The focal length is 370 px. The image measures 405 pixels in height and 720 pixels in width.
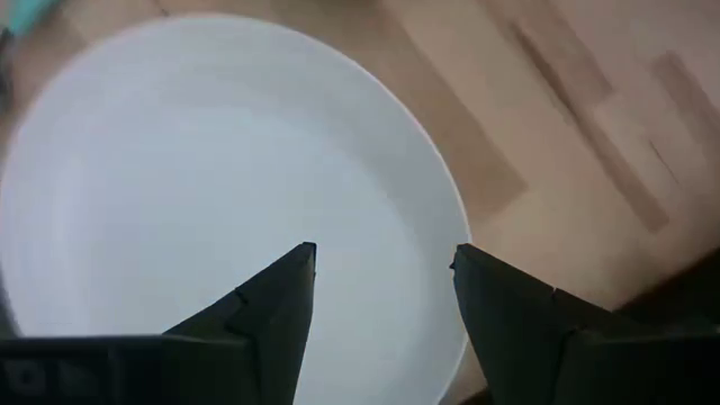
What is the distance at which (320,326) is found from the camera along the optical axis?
21.9cm

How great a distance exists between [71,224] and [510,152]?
0.265 meters

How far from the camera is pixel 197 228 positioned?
0.218 meters

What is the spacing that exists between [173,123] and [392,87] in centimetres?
12.4

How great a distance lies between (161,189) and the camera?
0.707 feet

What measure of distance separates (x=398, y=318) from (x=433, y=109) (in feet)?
0.387

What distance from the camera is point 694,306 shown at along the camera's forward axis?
0.174 metres

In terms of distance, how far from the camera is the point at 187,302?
229 millimetres

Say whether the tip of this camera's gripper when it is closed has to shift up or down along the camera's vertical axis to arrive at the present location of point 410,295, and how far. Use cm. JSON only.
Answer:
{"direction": "down", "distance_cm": 3.5}

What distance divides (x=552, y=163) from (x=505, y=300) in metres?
0.131

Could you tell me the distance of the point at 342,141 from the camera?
19.4 centimetres

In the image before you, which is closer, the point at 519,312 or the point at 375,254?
the point at 519,312

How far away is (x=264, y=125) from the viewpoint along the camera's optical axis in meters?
0.198

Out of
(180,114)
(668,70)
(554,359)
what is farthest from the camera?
(180,114)

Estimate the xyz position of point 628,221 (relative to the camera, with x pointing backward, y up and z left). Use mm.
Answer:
(-181, -10, -135)

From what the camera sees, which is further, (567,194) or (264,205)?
(264,205)

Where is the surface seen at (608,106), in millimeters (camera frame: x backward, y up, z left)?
(-172, 45, -118)

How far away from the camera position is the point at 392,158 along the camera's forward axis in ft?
0.631

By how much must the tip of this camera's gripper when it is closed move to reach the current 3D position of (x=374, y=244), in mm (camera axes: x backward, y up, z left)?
(-95, -6, 2)

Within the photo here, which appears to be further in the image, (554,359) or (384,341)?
(384,341)

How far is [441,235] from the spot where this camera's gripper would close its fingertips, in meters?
0.094

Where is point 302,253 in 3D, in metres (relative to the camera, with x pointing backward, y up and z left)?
(-0.098, -0.014, 0.015)

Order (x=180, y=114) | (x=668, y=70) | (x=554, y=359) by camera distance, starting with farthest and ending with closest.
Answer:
(x=180, y=114) > (x=668, y=70) > (x=554, y=359)

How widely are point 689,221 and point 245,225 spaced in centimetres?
23.0

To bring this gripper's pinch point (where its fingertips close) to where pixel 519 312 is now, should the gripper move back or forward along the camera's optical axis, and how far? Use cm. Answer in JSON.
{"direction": "back", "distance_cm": 3.9}

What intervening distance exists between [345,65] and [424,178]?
7.0cm

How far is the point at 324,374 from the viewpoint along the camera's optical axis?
22.6cm
